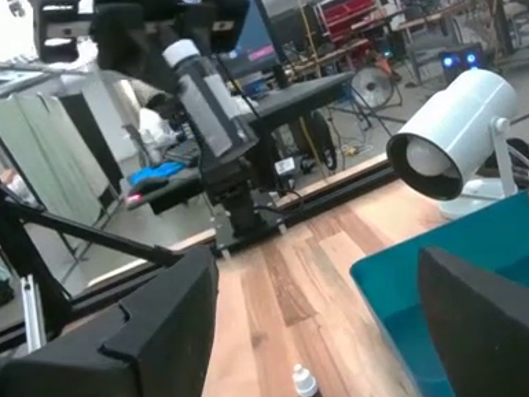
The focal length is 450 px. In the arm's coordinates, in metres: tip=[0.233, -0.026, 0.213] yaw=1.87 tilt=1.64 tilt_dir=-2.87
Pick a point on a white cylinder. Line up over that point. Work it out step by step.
White cylinder: pixel (441, 147)
Going straight down, the gripper lands: below the picture
Error right in the picture: about 0.153 m
Error up in the picture: about 0.399 m
Picture right, in the arm's axes = (cos(yaw), sin(yaw)) = (cos(1.87), sin(1.87)) = (-0.295, 0.956)
Picture up, in the arm's axes = (-sin(yaw), cos(yaw)) = (-0.956, -0.295)
Move = error right * picture right + error up * picture up = 0.153 * (-0.295, 0.956) + 0.399 * (-0.956, -0.295) = (-0.427, 0.029) m
New position = tip + move = (0.233, -0.026) + (-0.427, 0.029) = (-0.194, 0.003) m
Distance to move = sqrt((-0.427)^2 + 0.029^2) = 0.428 m
Already lined up (within 0.02 m)? 0.428 >= 0.02, so no
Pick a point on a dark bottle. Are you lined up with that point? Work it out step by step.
Dark bottle: pixel (304, 378)
Going straight down, the gripper lands: below the picture
Error right in the picture: about -0.054 m
Error up in the picture: about 0.205 m
Picture right, in the arm's axes = (cos(yaw), sin(yaw)) = (cos(1.87), sin(1.87)) = (-0.295, 0.956)
Picture up, in the arm's axes = (-sin(yaw), cos(yaw)) = (-0.956, -0.295)
Move = error right * picture right + error up * picture up = -0.054 * (-0.295, 0.956) + 0.205 * (-0.956, -0.295) = (-0.180, -0.112) m
New position = tip + move = (0.233, -0.026) + (-0.180, -0.112) = (0.053, -0.138) m
Distance to move = sqrt((-0.180)^2 + (-0.112)^2) = 0.212 m
Lined up (within 0.02 m)? 0.212 >= 0.02, so no
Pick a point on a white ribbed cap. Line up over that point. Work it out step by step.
White ribbed cap: pixel (182, 48)
Going straight down, the gripper lands: below the picture
Error right in the picture: about -0.061 m
Error up in the picture: about 0.260 m
Picture right, in the arm's axes = (cos(yaw), sin(yaw)) = (cos(1.87), sin(1.87)) = (-0.295, 0.956)
Picture up, in the arm's axes = (-sin(yaw), cos(yaw)) = (-0.956, -0.295)
Move = error right * picture right + error up * picture up = -0.061 * (-0.295, 0.956) + 0.260 * (-0.956, -0.295) = (-0.231, -0.135) m
New position = tip + move = (0.233, -0.026) + (-0.231, -0.135) = (0.002, -0.161) m
Distance to move = sqrt((-0.231)^2 + (-0.135)^2) = 0.268 m
Already lined up (within 0.02 m)? 0.268 >= 0.02, so no
